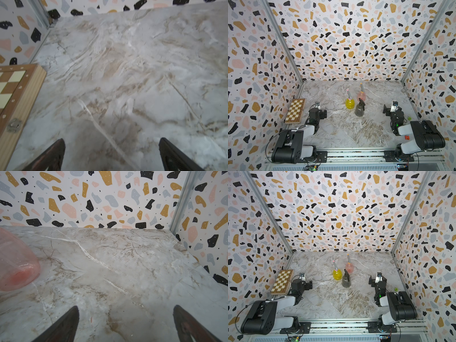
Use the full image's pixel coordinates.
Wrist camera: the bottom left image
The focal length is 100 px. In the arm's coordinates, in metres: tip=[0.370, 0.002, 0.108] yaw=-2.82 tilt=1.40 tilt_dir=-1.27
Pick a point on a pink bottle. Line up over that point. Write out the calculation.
Pink bottle: at (14, 262)
Where the gripper would land: (122, 341)
Offset right in the picture ≈ -0.213 m
Offset up in the picture ≈ 0.091 m
Picture right, in the arm's axes = (cos(yaw), sin(yaw)) = (cos(-2.82), sin(-2.82)) = (-0.949, -0.316)
Picture up, in the arm's axes = (-sin(yaw), cos(yaw)) = (0.316, -0.949)
Move = offset right × picture right + offset up × picture up = -0.213 × (-0.949, -0.316) + 0.091 × (0.316, -0.949) = (0.231, -0.019) m
Target = tip + move = (0.370, 0.002) + (0.231, -0.019) = (0.601, -0.017) m
Distance to move = √(0.231² + (-0.019)²) = 0.232 m
Lined up to begin with (within 0.02 m)? 0.232 ≥ 0.02, so no
